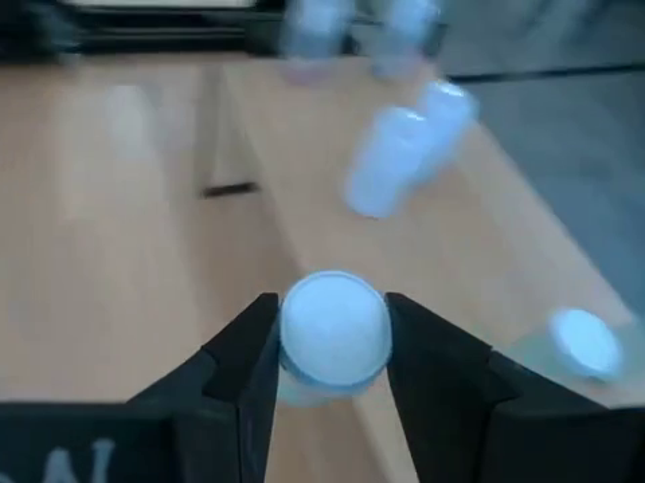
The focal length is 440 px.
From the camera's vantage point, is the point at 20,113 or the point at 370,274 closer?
the point at 370,274

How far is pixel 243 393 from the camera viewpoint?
0.061m

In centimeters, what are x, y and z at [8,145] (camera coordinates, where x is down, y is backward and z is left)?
(-9.5, -40.3, 31.1)

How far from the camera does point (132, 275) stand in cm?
36.5

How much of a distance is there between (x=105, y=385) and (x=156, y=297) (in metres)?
0.080

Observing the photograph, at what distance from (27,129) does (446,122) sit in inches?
16.16

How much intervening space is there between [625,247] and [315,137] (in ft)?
6.529

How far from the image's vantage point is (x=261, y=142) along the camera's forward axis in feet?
0.936

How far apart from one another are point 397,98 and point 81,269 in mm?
298

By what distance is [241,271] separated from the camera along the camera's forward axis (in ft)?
1.298

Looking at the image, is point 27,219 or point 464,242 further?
point 27,219

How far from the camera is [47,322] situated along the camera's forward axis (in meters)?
0.323

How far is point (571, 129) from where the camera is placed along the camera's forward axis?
226.6 centimetres

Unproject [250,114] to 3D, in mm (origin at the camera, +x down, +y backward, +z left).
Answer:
(-88, -298, 50)

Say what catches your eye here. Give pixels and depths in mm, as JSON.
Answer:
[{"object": "shelf", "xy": [489, 255], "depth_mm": 279}, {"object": "white-capped bottle", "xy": [331, 336], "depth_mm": 99}]

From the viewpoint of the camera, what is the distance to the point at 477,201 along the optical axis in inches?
12.01

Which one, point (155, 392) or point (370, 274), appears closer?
point (155, 392)

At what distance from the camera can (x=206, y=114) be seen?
49.8cm
